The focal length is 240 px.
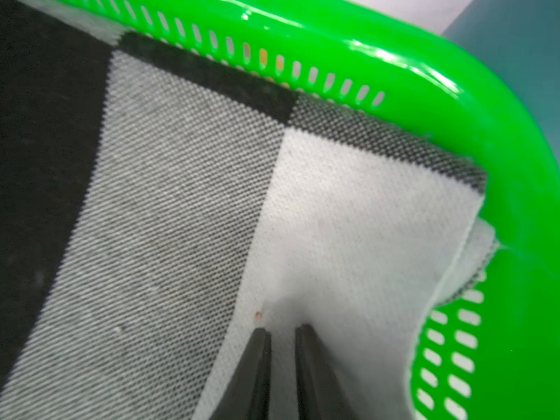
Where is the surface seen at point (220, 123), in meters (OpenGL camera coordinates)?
(-0.023, 0.032, -0.092)

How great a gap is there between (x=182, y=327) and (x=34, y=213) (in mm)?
74

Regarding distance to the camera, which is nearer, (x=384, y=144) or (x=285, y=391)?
(x=285, y=391)

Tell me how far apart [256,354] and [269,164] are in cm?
6.1

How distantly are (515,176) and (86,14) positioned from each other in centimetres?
17.3

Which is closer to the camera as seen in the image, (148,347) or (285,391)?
(285,391)

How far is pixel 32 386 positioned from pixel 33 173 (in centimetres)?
7.7

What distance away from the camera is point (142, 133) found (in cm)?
9.5

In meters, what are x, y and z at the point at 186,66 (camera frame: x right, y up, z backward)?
(-0.038, 0.055, -0.095)

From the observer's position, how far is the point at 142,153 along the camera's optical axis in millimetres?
95

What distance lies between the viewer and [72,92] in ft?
0.320

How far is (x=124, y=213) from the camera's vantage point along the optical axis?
0.096 meters

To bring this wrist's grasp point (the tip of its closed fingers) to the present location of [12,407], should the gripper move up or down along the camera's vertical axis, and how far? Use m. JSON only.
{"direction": "down", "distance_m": 0.019}

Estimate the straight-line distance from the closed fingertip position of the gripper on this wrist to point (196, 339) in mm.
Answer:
36

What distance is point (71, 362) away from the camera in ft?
0.303

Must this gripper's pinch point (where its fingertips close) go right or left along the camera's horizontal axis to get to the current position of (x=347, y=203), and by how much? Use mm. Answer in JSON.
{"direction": "right", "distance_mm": 24}

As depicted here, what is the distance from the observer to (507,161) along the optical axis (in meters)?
0.080

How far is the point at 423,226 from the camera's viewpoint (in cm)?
8.3

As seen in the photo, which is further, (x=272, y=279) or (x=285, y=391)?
(x=272, y=279)

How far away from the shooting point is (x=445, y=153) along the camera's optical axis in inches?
3.24

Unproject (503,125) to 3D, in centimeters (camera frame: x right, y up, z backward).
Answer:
(7.5, 2.6, -7.8)

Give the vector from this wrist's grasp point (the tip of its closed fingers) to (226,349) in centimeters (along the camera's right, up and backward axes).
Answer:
(-2.3, -0.3, 0.0)

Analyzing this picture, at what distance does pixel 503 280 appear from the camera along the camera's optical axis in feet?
0.277

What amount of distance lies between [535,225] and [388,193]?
0.160ft
